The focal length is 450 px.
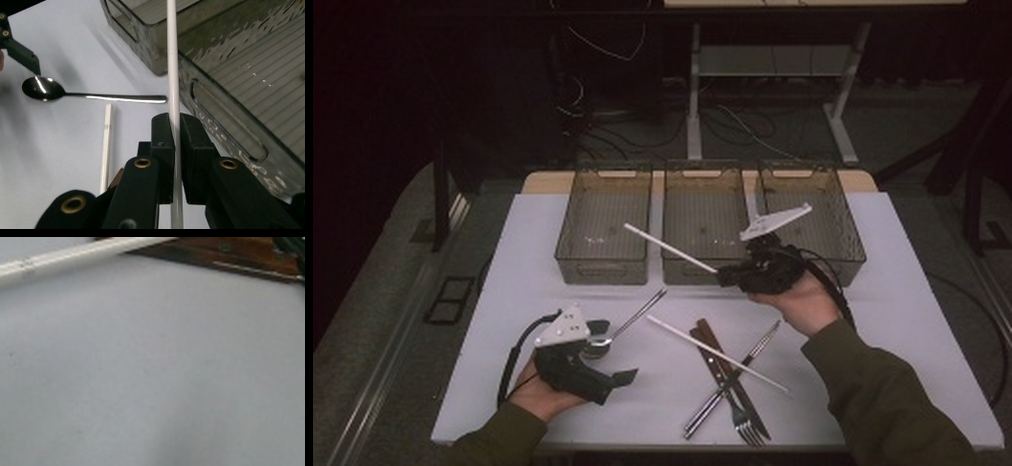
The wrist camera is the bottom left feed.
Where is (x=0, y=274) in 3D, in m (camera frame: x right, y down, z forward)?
(-0.062, -0.031, 0.173)

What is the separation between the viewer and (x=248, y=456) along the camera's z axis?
0.529 feet

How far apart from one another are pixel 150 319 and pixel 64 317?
0.04 metres

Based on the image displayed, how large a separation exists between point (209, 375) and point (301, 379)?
0.04m

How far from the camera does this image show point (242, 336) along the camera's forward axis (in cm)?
19.8

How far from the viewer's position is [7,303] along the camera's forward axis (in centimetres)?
17.5

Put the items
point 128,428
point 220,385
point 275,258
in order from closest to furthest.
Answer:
point 128,428 → point 220,385 → point 275,258

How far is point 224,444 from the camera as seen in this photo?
162 millimetres

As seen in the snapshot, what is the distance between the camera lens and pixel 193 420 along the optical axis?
16.5 cm

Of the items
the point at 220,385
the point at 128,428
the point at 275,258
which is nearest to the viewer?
the point at 128,428

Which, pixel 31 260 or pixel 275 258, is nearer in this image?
pixel 31 260

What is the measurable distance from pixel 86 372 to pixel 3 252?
0.244 feet

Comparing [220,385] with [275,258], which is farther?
[275,258]

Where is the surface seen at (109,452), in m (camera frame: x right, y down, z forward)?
(-0.015, 0.033, 0.148)

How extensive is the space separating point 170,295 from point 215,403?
0.06m

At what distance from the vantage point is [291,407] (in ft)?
0.59

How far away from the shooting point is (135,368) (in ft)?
0.56

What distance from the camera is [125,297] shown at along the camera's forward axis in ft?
0.64

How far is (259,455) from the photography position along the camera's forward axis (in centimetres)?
16.3

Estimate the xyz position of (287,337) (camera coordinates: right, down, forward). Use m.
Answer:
(0.057, -0.006, 0.204)

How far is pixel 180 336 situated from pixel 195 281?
3.7cm

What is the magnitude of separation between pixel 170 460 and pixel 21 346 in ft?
0.22
